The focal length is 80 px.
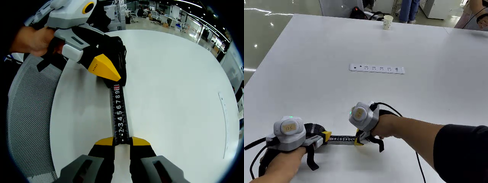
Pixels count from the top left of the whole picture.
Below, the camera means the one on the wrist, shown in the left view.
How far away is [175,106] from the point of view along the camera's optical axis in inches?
5.54

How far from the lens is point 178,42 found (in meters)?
0.26

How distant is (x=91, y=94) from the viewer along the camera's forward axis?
165 millimetres

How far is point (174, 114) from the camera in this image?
13.5 cm

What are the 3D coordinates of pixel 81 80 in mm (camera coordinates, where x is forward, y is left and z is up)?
(186, 108, 42)

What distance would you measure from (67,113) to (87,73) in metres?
0.11

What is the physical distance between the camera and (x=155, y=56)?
201mm

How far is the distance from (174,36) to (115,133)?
0.53 meters

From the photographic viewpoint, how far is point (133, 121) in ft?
0.45

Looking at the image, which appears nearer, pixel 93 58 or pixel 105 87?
pixel 93 58

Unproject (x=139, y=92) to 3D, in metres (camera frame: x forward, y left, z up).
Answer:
(0.159, -0.031, 0.008)

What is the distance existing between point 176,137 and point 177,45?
0.35m

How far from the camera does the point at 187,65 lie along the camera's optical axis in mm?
188

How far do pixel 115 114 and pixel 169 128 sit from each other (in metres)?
0.10

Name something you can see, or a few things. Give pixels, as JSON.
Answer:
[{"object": "black tape measure case", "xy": [114, 51]}, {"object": "grey mesh chair", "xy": [27, 114]}]

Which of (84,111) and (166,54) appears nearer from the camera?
(84,111)

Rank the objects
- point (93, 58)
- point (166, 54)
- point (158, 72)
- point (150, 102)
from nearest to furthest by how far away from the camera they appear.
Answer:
point (93, 58) → point (150, 102) → point (158, 72) → point (166, 54)

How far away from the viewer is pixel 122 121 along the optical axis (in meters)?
0.11
